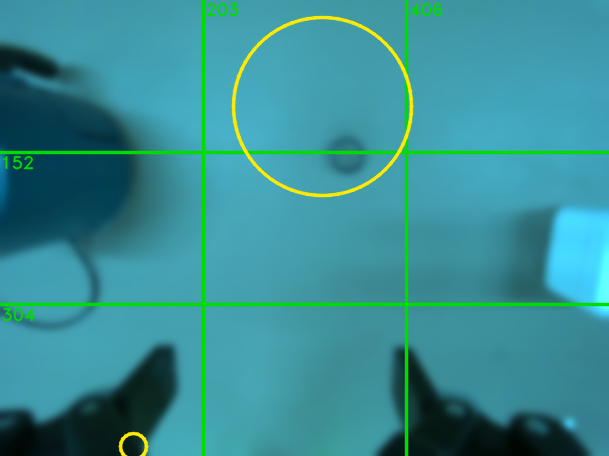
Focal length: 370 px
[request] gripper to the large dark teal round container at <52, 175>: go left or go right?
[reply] left
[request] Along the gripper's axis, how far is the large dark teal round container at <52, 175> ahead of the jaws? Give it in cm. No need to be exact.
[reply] 27 cm
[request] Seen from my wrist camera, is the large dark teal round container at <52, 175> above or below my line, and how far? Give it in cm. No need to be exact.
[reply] up by 10 cm
